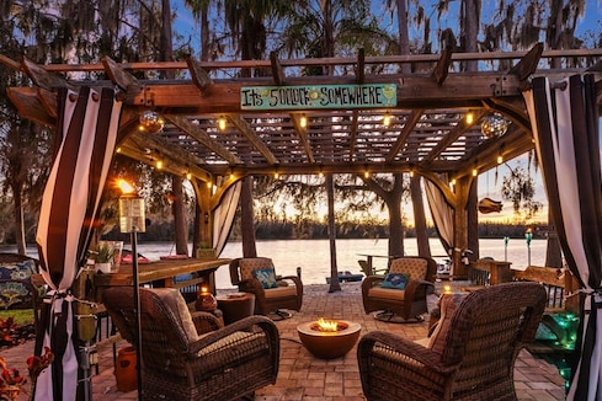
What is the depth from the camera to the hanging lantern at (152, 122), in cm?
353.9
